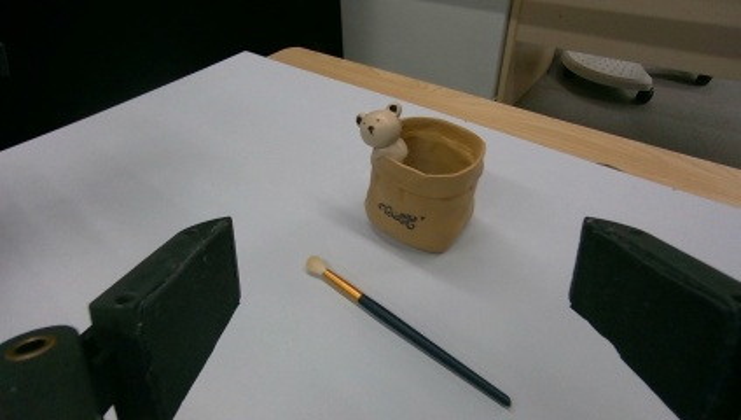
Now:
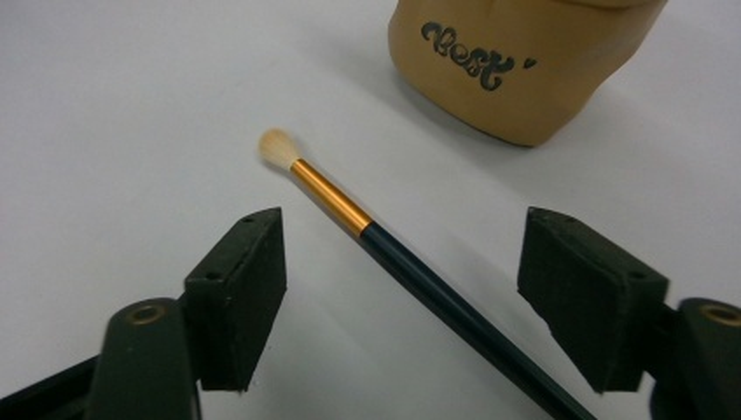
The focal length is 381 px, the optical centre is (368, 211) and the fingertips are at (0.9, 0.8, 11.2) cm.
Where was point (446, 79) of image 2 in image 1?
[392, 226]
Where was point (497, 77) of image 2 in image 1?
[412, 224]
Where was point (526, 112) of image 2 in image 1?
[430, 238]
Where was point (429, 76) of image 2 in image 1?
[385, 225]
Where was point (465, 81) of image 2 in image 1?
[400, 226]
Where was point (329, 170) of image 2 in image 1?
[341, 273]
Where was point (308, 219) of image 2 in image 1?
[331, 297]
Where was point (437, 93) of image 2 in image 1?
[391, 232]
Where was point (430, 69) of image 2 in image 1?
[385, 222]
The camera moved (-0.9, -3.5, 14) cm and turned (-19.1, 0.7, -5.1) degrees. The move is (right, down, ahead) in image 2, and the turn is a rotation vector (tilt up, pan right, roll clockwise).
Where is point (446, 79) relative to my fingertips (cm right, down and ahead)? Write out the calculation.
In image 1: (392, 226)
Lens distortion: small
Corrected for the turn = (392, 226) rotated by (19.1, -0.7, 5.1) degrees = (393, 98)
Parallax in x = 393 - 446 = -53 px
Pixels from centre = 393 - 368 = 25 px
Depth = (focal length * move right - pixels from centre * move ahead) / parallax = (381 * (-0.9) - 25 * 14) / (-53) = (-342.9 - 350) / (-53) = -692.9 / (-53) = 13.1 cm
Right of the camera = (x - centre x) * depth / focal length = (446 - 368) * 13.1 / 381 = 2.7 cm
Down from the camera = (y - centre y) * depth / focal length = (79 - 211) * 13.1 / 381 = -4.5 cm
Offset = (right, down, depth) - fingertips = (2.7, -4.5, 13.1) - (0.9, 0.8, 11.2) = (1.8, -5.3, 1.9) cm
Is that point where the fingertips would close? no
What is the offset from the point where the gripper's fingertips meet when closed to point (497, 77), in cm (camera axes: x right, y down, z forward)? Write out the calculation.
In image 1: (412, 224)
Lens distortion: small
Corrected for the turn = (412, 224) rotated by (19.1, -0.7, 5.1) degrees = (414, 98)
Parallax in x = 414 - 497 = -83 px
Pixels from centre = 414 - 368 = 46 px
Depth = (focal length * move right - pixels from centre * move ahead) / parallax = (381 * (-0.9) - 46 * 14) / (-83) = (-342.9 - 644) / (-83) = -986.9 / (-83) = 11.9 cm
Right of the camera = (x - centre x) * depth / focal length = (497 - 368) * 11.9 / 381 = 4.0 cm
Down from the camera = (y - centre y) * depth / focal length = (77 - 211) * 11.9 / 381 = -4.2 cm
Offset = (right, down, depth) - fingertips = (4.0, -4.2, 11.9) - (0.9, 0.8, 11.2) = (3.1, -5.0, 0.7) cm
Is that point where the fingertips would close? no
